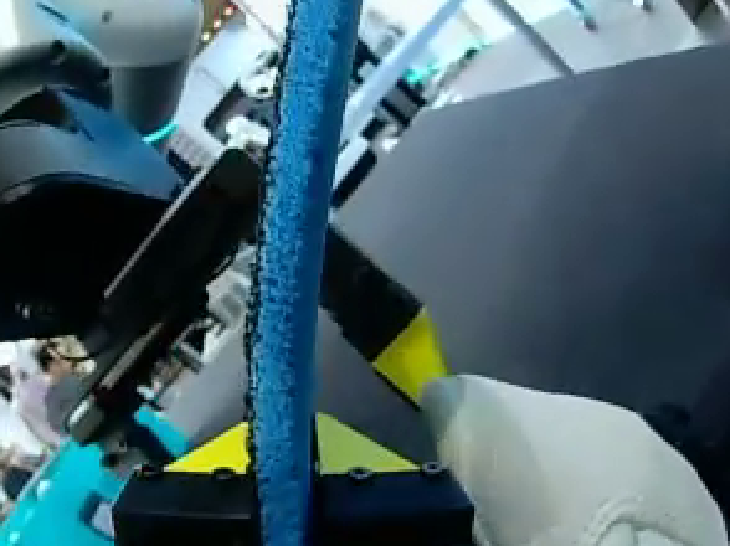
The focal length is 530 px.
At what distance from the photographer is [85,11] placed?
238 millimetres

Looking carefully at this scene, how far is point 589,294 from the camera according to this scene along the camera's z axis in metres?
0.270

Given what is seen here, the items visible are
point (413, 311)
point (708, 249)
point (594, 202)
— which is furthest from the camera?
point (594, 202)

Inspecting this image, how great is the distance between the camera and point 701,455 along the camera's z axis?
0.153 m

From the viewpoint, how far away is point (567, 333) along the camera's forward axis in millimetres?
266

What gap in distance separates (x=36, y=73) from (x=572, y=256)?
0.301m

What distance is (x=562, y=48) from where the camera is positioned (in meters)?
2.720

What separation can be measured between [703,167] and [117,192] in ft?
0.923

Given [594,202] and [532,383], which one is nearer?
[532,383]

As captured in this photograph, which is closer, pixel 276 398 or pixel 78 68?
pixel 276 398

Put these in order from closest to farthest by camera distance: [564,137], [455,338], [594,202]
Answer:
[594,202] < [455,338] < [564,137]

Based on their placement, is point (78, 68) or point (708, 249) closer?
point (78, 68)

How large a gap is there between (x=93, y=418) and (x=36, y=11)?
6.88 inches

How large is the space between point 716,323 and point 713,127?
0.135 meters

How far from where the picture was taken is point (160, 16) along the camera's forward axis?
271 mm

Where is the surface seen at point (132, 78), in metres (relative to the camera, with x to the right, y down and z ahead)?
(-0.136, -0.114, 0.274)

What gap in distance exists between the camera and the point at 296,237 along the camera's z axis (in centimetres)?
6.2

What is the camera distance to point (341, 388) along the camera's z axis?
447 mm

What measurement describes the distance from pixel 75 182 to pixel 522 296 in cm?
27.3

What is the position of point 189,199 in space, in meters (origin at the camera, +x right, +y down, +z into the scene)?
(-0.054, -0.022, 0.154)

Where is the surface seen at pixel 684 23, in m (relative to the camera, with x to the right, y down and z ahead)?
(1.317, -0.929, 1.643)

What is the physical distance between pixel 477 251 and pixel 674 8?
1.930 metres

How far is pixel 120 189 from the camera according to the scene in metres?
0.138
